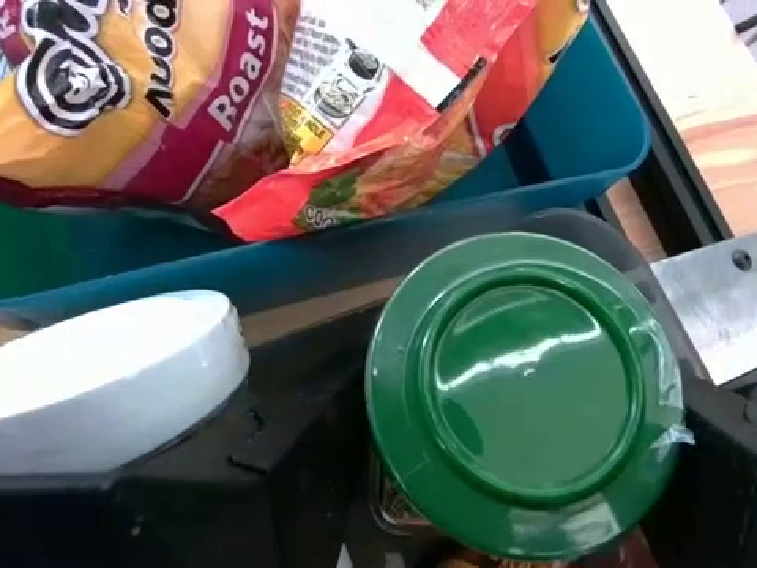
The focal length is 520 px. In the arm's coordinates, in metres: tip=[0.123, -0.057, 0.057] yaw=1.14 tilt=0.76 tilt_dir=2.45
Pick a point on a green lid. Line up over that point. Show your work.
Green lid: at (519, 387)
Where the gripper would land: (495, 369)
Offset right in the picture ≈ -0.008 m, after correcting for the viewing angle (in raw pixels, the point is right of the landing spot)
Offset up in the picture ≈ -0.010 m
Picture right, in the arm's axes = (cos(yaw), sin(yaw)) = (cos(1.14), sin(1.14)) = (0.418, 0.909)
Picture up, in the arm's axes = (-sin(yaw), cos(yaw)) = (-0.909, 0.418)
Move = offset right × picture right + offset up × picture up = -0.008 × (0.418, 0.909) + (-0.010) × (-0.909, 0.418) = (0.006, -0.011) m
Goal = tip + move = (0.123, -0.057) + (0.006, -0.011) = (0.129, -0.068) m
Distance to move = √(0.006² + (-0.011)²) = 0.013 m
Already lined up (within 0.02 m)? 0.013 < 0.02, so yes
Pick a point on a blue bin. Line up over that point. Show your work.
Blue bin: at (415, 221)
Where the gripper would land: (495, 369)
Offset right in the picture ≈ -0.016 m
Offset up in the picture ≈ 0.039 m
Picture right, in the arm's axes = (cos(yaw), sin(yaw)) = (cos(1.14), sin(1.14)) = (0.418, 0.909)
Picture up, in the arm's axes = (-sin(yaw), cos(yaw)) = (-0.909, 0.418)
Move = offset right × picture right + offset up × picture up = -0.016 × (0.418, 0.909) + 0.039 × (-0.909, 0.418) = (-0.042, 0.002) m
Goal = tip + move = (0.123, -0.057) + (-0.042, 0.002) = (0.081, -0.055) m
Distance to move = √((-0.042)² + 0.002²) = 0.042 m
Already lined up (within 0.02 m)? 0.042 ≥ 0.02, so no
